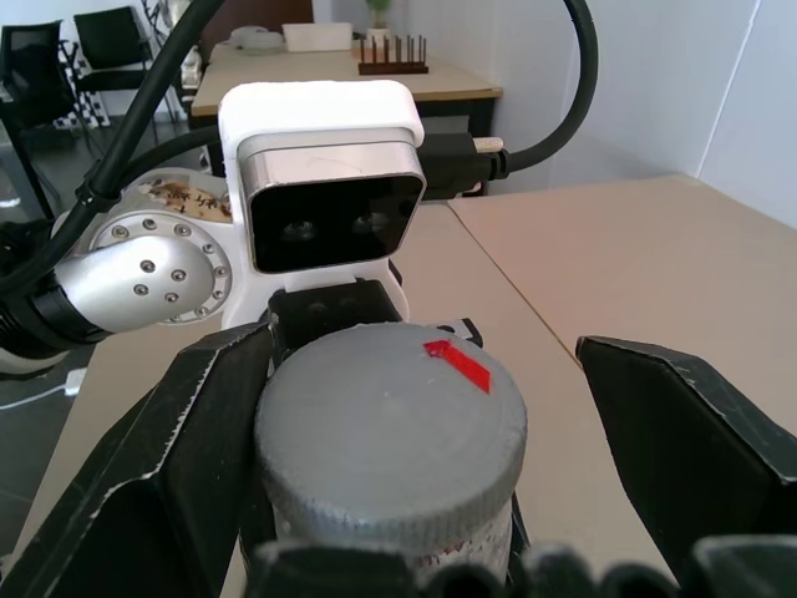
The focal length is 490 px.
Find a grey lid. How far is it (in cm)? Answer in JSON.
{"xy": [387, 424], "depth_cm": 8.2}
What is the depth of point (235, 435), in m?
0.076
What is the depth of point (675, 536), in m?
0.072
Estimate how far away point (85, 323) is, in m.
0.207
